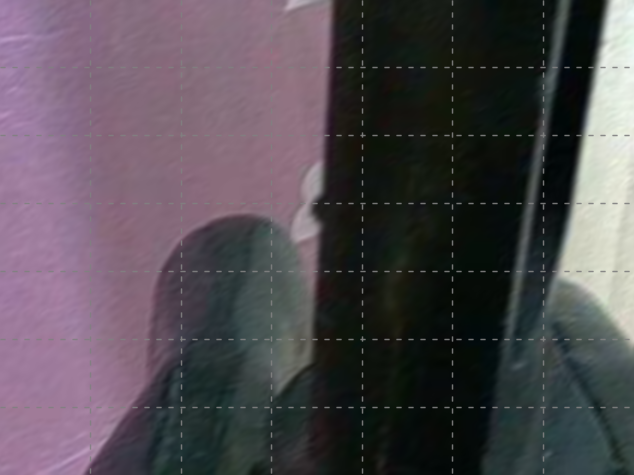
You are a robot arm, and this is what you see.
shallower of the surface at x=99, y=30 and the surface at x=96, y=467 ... the surface at x=96, y=467
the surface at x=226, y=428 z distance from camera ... 65 mm
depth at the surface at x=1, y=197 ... 334 mm
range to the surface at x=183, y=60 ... 366 mm
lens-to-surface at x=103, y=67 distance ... 343 mm
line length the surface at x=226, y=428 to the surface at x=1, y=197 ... 291 mm
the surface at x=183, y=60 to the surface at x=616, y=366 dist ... 314 mm
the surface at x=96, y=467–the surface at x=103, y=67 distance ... 294 mm
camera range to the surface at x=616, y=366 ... 72 mm
